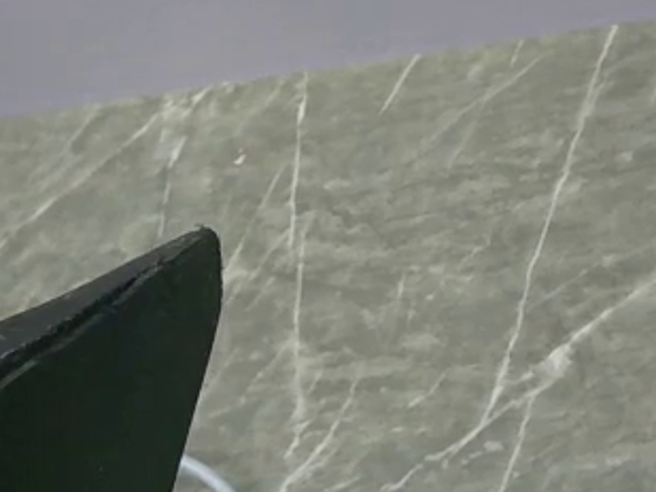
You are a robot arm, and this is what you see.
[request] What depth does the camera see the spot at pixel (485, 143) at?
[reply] 54.1 cm
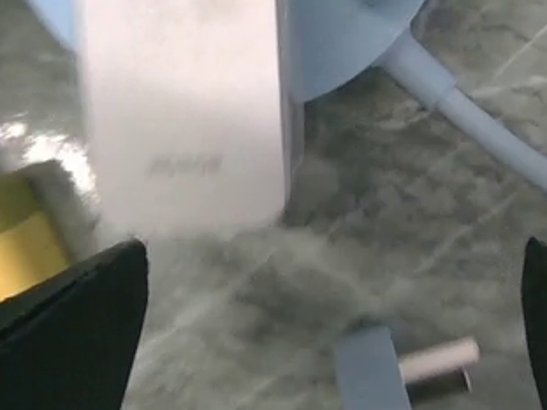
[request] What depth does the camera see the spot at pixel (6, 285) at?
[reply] 17.4 cm
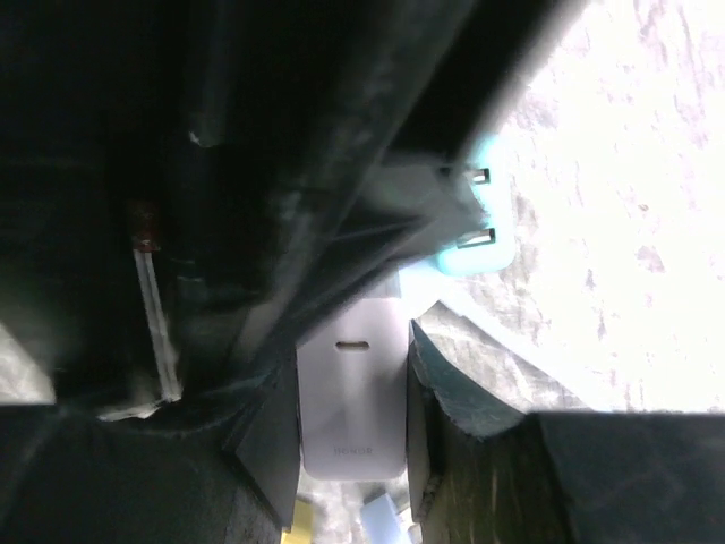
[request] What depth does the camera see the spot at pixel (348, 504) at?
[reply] 22.7 cm
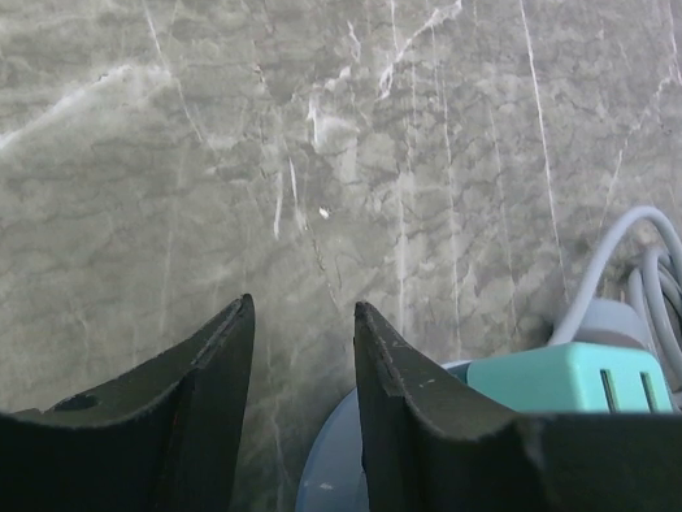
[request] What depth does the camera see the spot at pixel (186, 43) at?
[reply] 16.9 cm
